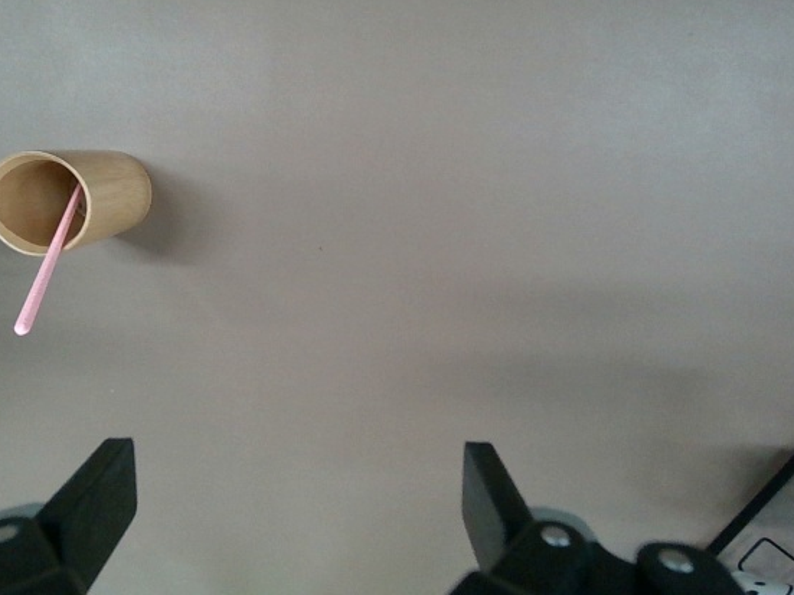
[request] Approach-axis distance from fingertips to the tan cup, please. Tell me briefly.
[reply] Roughly 31.1 cm ahead of the tips.
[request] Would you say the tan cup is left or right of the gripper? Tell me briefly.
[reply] Left!
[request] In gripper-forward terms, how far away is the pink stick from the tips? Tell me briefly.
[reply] Close to 20.4 cm.
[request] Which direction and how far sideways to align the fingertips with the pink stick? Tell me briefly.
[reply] It comes to 19.1 cm left.
